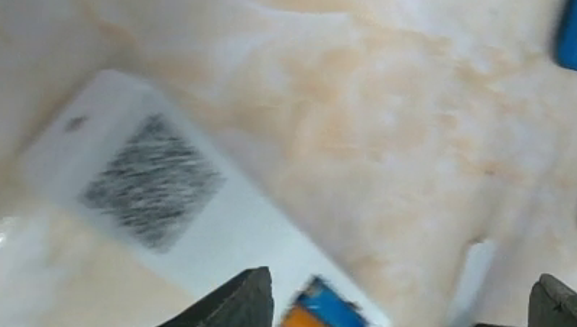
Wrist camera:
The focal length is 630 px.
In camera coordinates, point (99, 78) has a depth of 0.160 m.
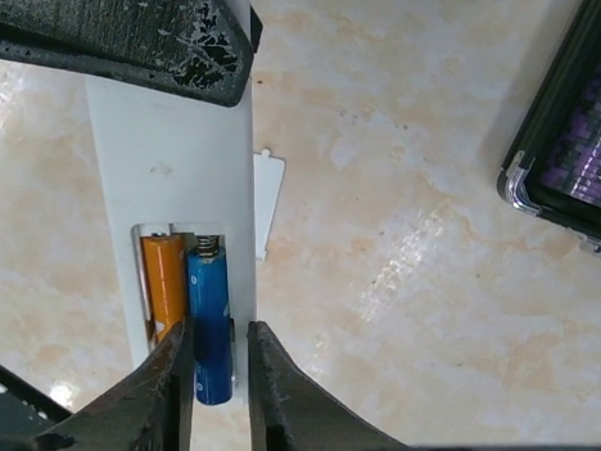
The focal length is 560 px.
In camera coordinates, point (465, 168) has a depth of 0.324 m.
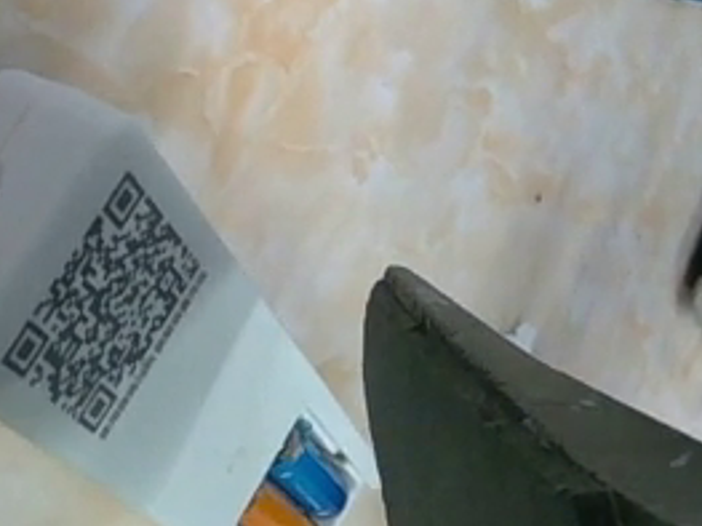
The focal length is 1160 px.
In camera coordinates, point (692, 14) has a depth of 0.360 m.
